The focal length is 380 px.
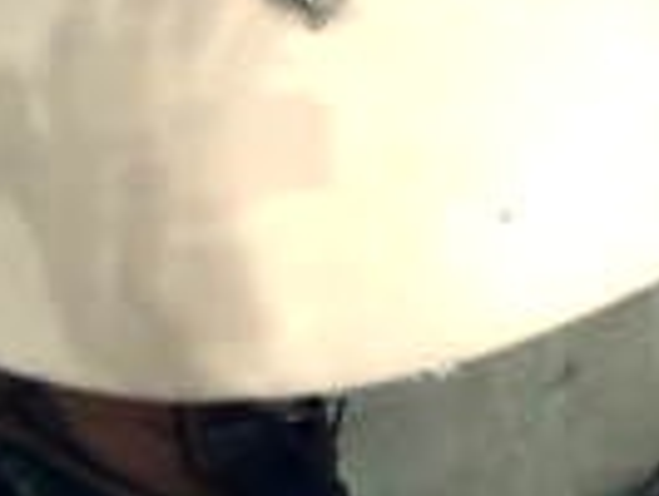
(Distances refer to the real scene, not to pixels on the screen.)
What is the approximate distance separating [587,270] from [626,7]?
0.169 m

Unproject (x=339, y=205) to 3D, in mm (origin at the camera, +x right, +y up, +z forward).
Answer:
(4, 18, 170)

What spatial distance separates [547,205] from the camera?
6.97 inches

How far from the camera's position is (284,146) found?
0.163m

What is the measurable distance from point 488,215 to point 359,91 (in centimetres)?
8.5

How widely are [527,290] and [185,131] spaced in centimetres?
17.8

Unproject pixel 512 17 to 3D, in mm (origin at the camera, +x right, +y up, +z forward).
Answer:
(91, 114, 154)

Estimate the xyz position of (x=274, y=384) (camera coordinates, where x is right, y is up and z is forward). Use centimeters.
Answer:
(-2.7, -6.4, 18.8)

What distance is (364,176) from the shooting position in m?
0.168

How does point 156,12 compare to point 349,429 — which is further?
point 349,429

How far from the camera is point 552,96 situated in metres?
0.164

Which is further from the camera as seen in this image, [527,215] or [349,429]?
[349,429]

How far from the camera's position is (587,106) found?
167 millimetres

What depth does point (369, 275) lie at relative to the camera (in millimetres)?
179

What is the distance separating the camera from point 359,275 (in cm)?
17.8

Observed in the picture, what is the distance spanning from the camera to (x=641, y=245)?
7.33 inches

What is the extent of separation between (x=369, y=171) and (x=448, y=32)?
0.077 m

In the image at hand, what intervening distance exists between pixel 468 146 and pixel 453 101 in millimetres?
23

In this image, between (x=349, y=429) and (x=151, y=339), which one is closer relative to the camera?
(x=151, y=339)

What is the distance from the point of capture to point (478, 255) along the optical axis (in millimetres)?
180

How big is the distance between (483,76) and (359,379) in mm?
157
